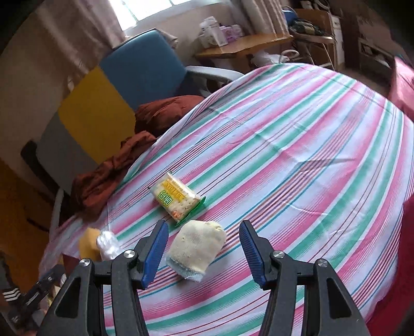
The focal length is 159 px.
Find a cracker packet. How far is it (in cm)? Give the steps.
Location: (176, 197)
Edges: (163, 207), (185, 186)
Size in pixels = √((185 − 163)² + (207 − 186)²) = 30 px
Real size ≈ 4.9 cm
Depth = focal length × real size / size in pixels = 159 × 4.9 / 30 = 26.0 cm
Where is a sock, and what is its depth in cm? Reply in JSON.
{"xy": [196, 247], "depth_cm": 16.6}
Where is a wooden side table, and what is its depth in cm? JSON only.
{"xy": [242, 46], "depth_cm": 60.5}
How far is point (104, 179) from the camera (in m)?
0.349
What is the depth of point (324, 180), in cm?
17.4
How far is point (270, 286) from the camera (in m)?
0.062
